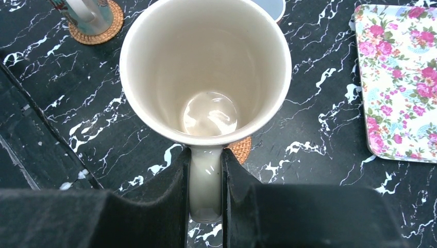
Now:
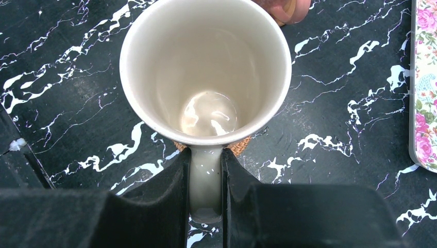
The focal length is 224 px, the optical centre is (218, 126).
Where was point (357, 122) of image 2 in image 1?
[327, 129]
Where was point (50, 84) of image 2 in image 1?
[101, 128]
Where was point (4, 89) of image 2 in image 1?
[70, 135]
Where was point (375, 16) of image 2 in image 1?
[331, 50]
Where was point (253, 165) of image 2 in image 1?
[255, 169]
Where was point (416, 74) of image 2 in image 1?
[364, 89]
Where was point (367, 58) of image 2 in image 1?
[328, 81]
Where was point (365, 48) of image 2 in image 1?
[326, 74]
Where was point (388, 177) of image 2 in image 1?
[355, 167]
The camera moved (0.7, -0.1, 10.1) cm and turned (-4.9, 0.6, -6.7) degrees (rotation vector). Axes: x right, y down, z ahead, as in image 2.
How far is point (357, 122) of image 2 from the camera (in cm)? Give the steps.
Match in image 1: (327, 129)
Lens distortion: small
Without the rotation = (327, 129) rotated by (4.9, -0.6, 6.7) degrees = (324, 122)
Shift in x = 324 − 357 = -33 px
Pixels from centre = 324 − 218 = 106 px
Depth = (focal length × move right − pixels from centre × move ahead) / shift = (224 × 0.7 − 106 × 10.1) / (-33) = (156.8 − 1070.6) / (-33) = -913.8 / (-33) = 27.7 cm
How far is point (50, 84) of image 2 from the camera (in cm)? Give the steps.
Match in image 1: (101, 128)
Lens distortion: small
Without the rotation = (101, 128) rotated by (4.9, -0.6, 6.7) degrees = (99, 95)
Shift in x = 99 − 50 = 49 px
Pixels from centre = 99 − 218 = -119 px
Depth = (focal length × move right − pixels from centre × move ahead) / shift = (224 × 0.7 − (-119) × 10.1) / 49 = (156.8 − (-1201.9)) / 49 = 1358.7 / 49 = 27.7 cm
